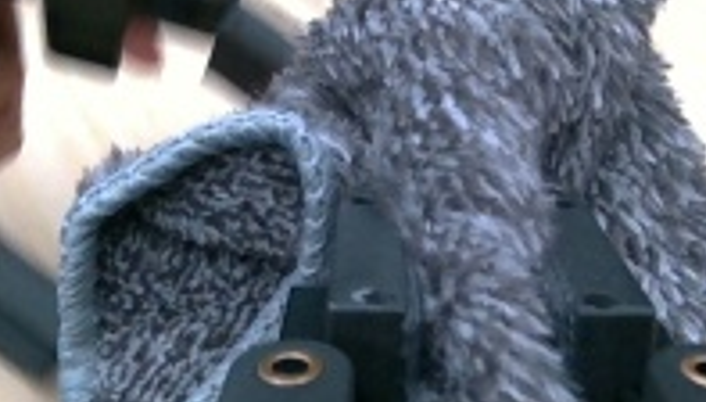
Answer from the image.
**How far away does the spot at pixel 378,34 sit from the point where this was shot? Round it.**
4 inches

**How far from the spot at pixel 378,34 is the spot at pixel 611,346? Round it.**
2 inches

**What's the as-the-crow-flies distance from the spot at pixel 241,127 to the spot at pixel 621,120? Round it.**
2 inches

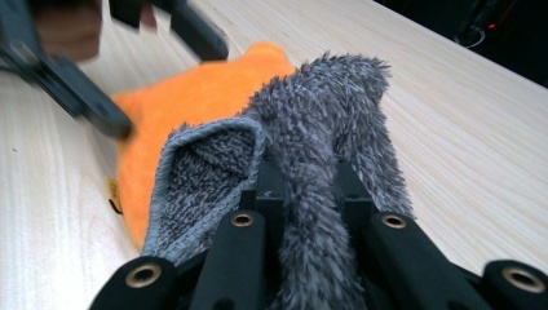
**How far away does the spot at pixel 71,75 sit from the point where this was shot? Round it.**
5 inches

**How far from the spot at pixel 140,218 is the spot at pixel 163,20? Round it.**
14 inches

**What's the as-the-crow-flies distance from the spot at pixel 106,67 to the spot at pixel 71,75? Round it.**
8 inches

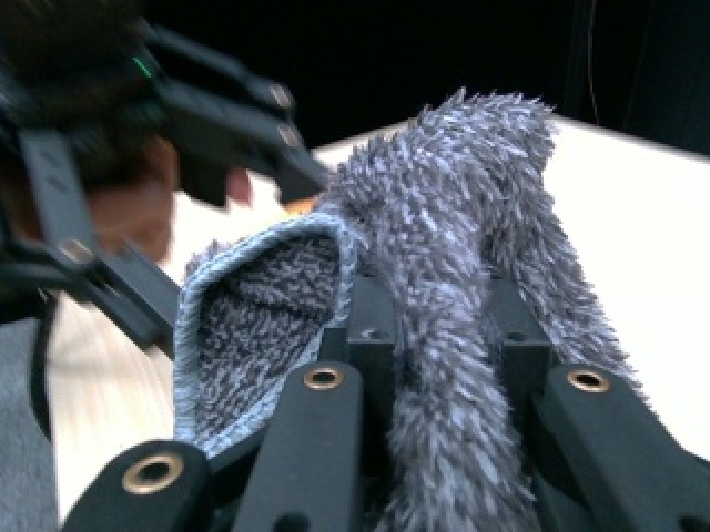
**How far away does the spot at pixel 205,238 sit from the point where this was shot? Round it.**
18 inches

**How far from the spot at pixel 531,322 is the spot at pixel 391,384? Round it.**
1 inch

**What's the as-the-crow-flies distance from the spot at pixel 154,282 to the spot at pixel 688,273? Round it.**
14 inches

